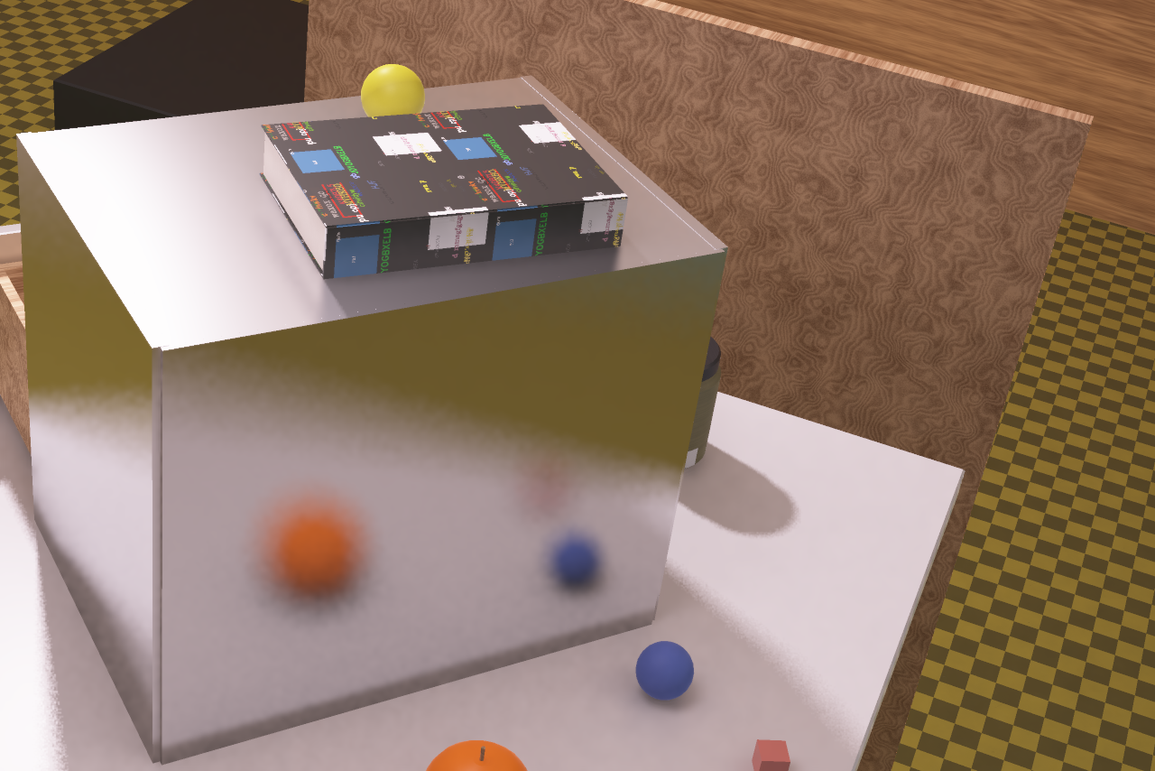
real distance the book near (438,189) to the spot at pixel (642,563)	32.7 centimetres
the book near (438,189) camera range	108.7 centimetres
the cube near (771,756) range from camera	118.5 centimetres
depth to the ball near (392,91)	119.5 centimetres
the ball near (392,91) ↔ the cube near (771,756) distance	50.0 centimetres
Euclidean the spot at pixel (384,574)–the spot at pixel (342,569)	3.2 centimetres
